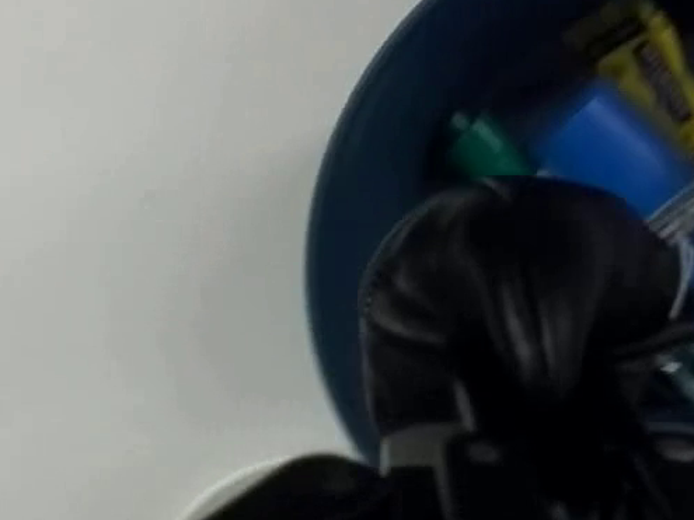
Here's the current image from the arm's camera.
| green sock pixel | no green sock visible |
| can see the yellow packet | yes |
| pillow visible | no |
